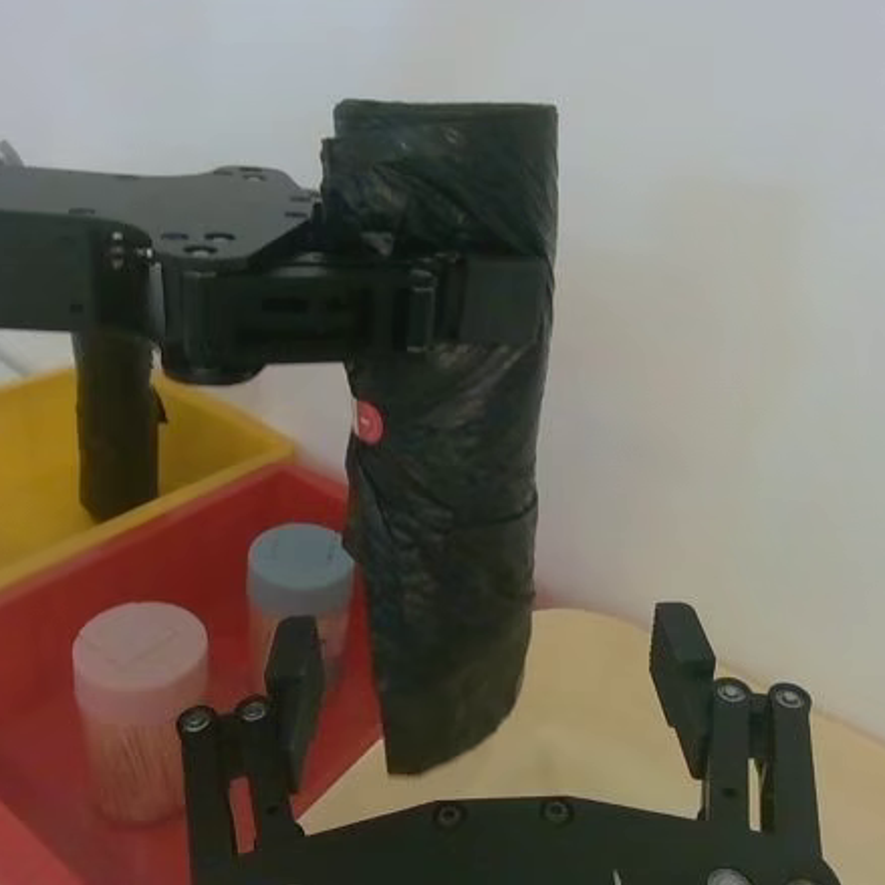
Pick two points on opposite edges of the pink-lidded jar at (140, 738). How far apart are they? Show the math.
Actual span ≈ 9.0 cm
Endpoints: (140, 603), (140, 823)
Span in pixels = 823 - 603 = 220 px
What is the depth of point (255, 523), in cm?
44.9
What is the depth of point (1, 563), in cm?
44.2
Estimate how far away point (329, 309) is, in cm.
15.1
